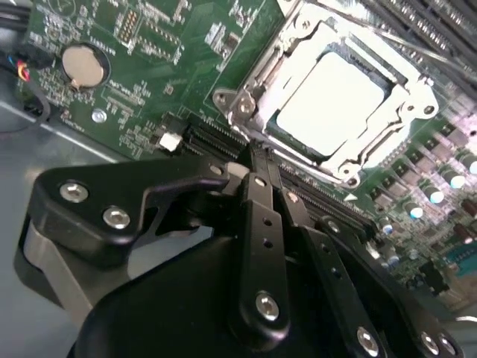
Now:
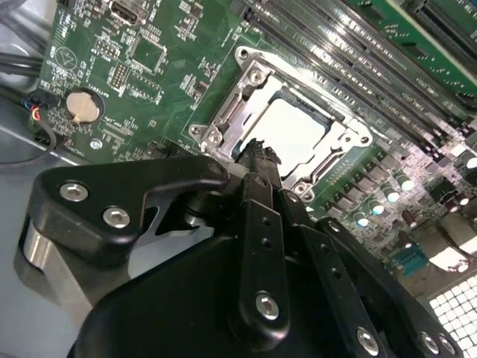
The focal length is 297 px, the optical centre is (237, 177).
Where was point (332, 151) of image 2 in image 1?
[389, 123]
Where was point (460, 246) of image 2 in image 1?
out of view
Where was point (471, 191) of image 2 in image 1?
out of view
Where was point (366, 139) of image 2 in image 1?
[431, 108]
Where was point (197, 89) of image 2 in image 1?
[227, 43]
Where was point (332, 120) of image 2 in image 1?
[394, 83]
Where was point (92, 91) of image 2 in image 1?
[94, 46]
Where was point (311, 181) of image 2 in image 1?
[359, 162]
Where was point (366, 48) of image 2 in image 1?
out of view
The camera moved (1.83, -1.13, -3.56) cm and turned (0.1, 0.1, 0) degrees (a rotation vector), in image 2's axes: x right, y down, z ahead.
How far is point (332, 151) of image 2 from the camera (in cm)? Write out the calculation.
Same point in image 1: (389, 123)
Lens distortion: small
With the camera's turn undone = (389, 123) rotated by (-0.1, -0.1, 0) degrees = (388, 124)
Shift in x = 388 - 332 = 56 px
Pixels from centre = 388 - 237 = 151 px
Depth = (focal length * move right - pixels from centre * move ahead) / shift = (297 * 1.83 - 151 * (-3.56)) / 56 = (543.51 - (-537.56)) / 56 = 1081.07 / 56 = 19.3 cm
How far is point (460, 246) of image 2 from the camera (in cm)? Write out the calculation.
Same point in image 1: out of view, so can't triangulate
Depth ≈ 20.0 cm
